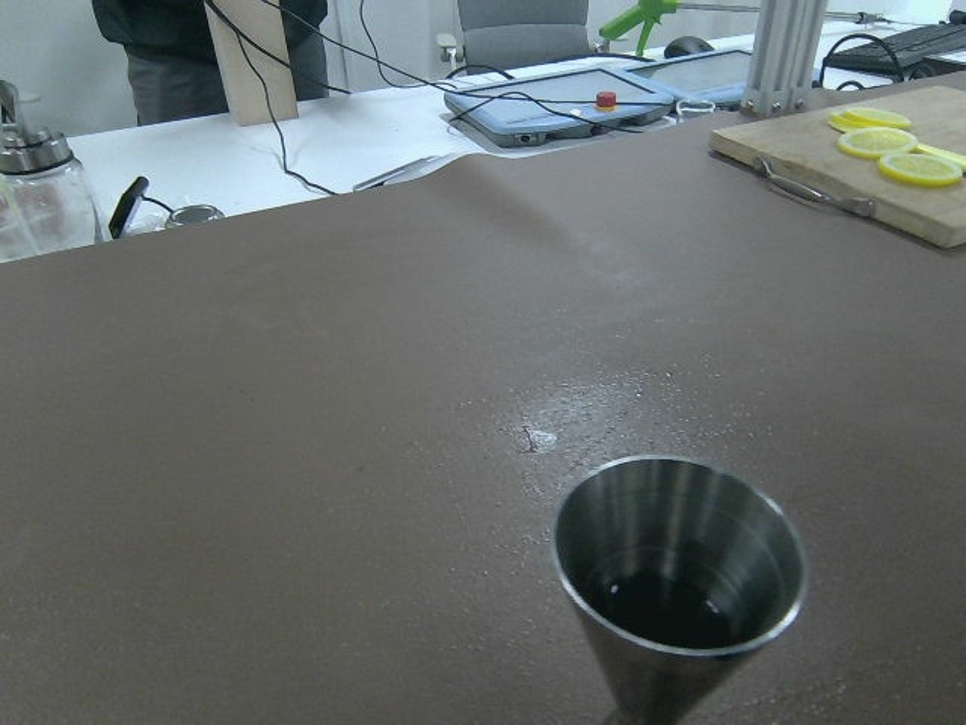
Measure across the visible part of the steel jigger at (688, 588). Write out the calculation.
Physical size: about 4.6 cm
Opposite edges: (647, 458), (719, 684)
Size in pixels = sqrt((719 - 647)^2 + (684 - 458)^2) = 237 px
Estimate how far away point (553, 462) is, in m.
0.319
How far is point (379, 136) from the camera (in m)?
1.029
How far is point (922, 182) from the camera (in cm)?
52.2
